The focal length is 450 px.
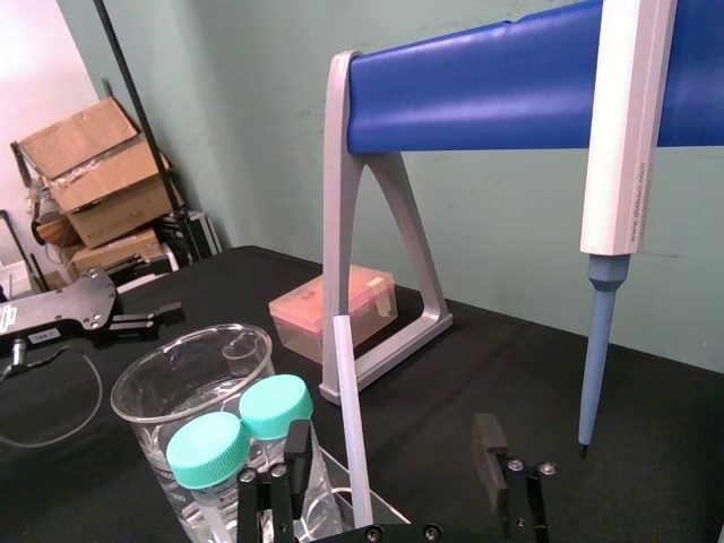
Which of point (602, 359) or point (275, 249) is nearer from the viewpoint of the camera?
point (602, 359)

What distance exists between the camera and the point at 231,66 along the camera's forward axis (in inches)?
46.53

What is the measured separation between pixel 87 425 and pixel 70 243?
1.828 m

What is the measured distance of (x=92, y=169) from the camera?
1.577 metres

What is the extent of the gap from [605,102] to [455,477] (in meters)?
0.244

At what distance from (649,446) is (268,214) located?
4.096 feet

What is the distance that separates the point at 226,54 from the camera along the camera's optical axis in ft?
3.843

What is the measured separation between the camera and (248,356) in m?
0.295

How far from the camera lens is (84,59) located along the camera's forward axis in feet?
7.094

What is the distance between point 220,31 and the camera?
1151 millimetres

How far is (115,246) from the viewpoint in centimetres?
164.1

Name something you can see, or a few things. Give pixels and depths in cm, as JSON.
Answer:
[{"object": "rod", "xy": [348, 420], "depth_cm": 16.8}]

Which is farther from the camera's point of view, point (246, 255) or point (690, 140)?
point (246, 255)

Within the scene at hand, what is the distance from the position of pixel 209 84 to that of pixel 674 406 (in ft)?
4.529

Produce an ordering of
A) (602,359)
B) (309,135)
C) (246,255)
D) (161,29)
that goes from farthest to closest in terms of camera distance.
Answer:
(161,29), (309,135), (246,255), (602,359)

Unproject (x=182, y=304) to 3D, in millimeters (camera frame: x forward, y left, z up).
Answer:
(655, 271, -39)

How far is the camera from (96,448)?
0.395 metres

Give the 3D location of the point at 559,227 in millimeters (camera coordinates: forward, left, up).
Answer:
(675, -293, 77)
